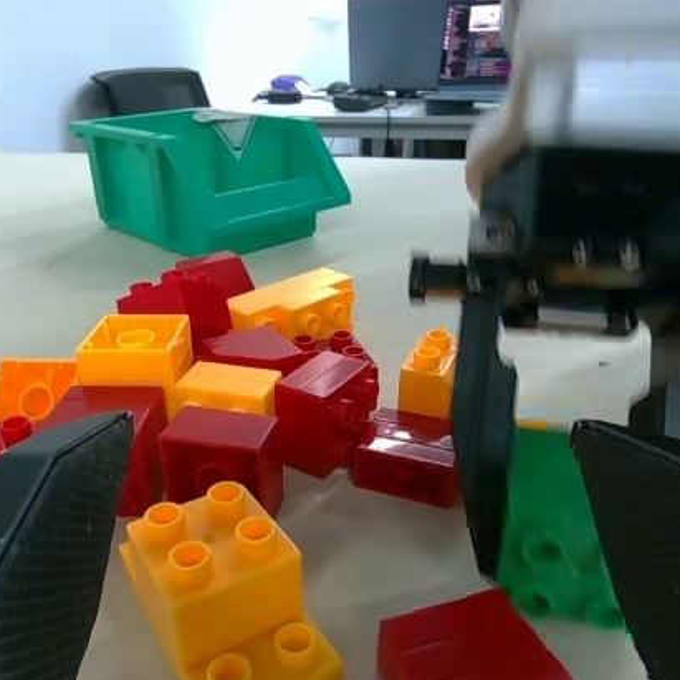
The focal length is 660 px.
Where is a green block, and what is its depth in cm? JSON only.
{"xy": [551, 565], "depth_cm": 14.3}
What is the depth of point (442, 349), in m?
0.231
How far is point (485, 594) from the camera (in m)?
0.143
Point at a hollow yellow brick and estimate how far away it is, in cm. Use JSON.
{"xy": [427, 374], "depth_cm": 21.4}
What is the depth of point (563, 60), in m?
0.103
